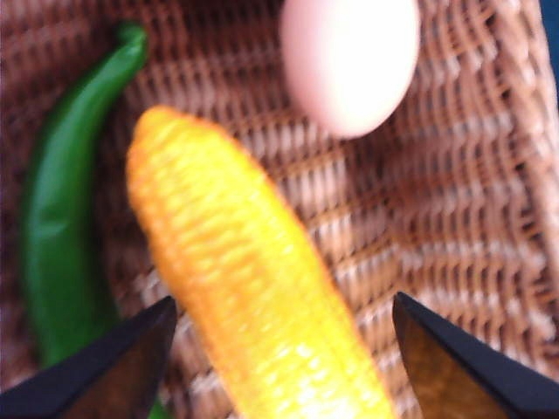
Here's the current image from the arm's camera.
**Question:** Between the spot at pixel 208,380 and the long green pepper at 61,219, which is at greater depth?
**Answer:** spot at pixel 208,380

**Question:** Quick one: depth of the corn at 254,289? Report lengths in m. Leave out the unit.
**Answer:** 0.112

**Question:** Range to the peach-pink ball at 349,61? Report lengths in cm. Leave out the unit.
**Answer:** 12.1

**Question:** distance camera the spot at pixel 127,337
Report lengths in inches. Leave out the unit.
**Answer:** 3.7

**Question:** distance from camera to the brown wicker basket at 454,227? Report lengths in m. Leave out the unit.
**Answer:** 0.144

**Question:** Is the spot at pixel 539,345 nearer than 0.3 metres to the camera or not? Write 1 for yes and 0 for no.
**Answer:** 1

